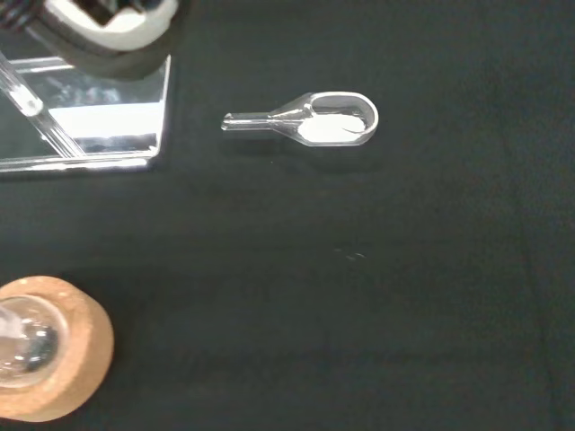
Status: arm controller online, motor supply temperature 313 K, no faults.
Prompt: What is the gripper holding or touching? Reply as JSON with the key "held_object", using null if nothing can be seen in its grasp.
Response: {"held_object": null}

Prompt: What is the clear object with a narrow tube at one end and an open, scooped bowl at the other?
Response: It looks like a glass weighing funnel.

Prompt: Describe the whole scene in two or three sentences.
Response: A few pieces of what looks like lab equipment sit on a dark cloth-like surface. A clear scoop-shaped piece with a narrow stem lies near the top, and a round clear vessel sits in a tan ring at the lower left. At the upper left there is a clear, flat-sided structure, partly covered by a blurry dark and white object.

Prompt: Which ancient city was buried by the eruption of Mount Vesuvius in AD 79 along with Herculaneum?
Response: Pompeii was buried along with Herculaneum.

Prompt: The weighing funnel at pixel (x=315, y=122) is how far from the camera? I need it in centimetres.
Response: 36.3

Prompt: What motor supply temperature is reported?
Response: The reported motor supply temperature is 313 K.

